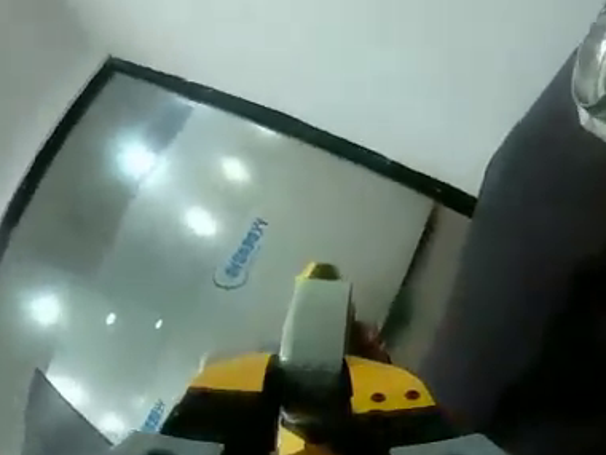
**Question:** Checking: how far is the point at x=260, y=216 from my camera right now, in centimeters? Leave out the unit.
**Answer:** 104.0

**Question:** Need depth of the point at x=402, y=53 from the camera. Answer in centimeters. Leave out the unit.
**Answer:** 62.6

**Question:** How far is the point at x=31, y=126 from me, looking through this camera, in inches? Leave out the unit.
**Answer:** 41.8

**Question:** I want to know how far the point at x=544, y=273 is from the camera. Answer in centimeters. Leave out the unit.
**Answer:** 33.4

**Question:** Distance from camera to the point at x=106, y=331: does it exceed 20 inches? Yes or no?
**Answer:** yes

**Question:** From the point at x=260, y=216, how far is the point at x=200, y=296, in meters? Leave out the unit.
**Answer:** 0.310

